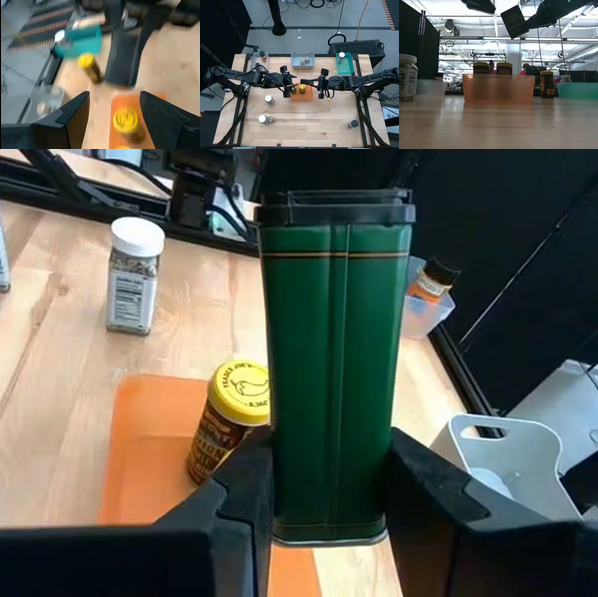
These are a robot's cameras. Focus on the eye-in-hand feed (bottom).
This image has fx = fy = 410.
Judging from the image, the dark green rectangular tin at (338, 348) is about 3.2 in long.
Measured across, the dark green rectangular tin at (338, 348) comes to 1.1 in.
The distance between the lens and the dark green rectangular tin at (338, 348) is 3.3 in.
